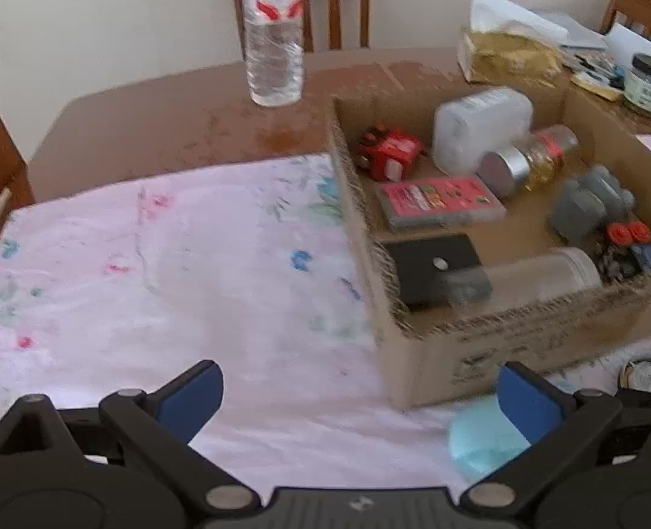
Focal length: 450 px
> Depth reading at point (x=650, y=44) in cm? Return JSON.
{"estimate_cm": 97.9}
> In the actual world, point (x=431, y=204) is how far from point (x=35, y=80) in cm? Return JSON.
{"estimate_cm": 132.9}
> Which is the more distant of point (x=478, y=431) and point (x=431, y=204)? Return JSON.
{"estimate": "point (x=431, y=204)"}
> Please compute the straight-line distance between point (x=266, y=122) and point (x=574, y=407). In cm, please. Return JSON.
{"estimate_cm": 44.1}
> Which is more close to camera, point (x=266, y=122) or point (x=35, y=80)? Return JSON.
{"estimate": "point (x=266, y=122)"}
